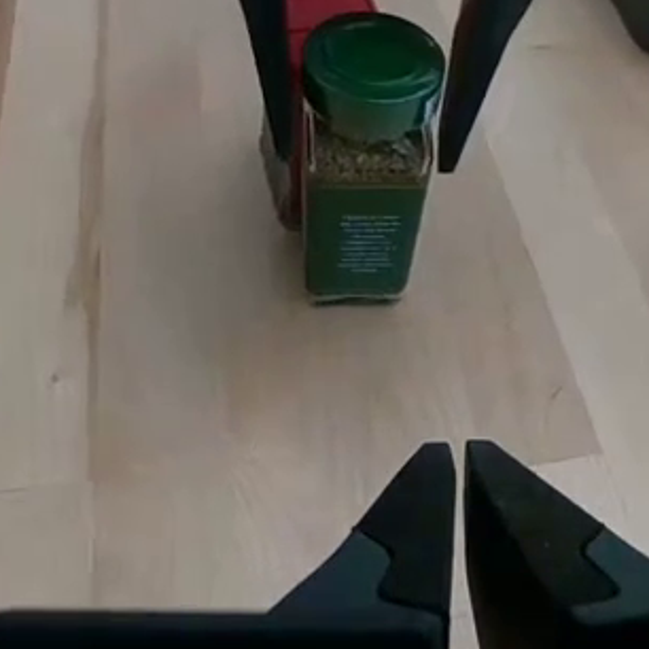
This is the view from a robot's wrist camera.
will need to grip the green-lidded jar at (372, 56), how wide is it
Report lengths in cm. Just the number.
4.1

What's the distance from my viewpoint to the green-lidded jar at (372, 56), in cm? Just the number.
21.0

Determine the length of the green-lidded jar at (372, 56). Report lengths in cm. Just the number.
10.9

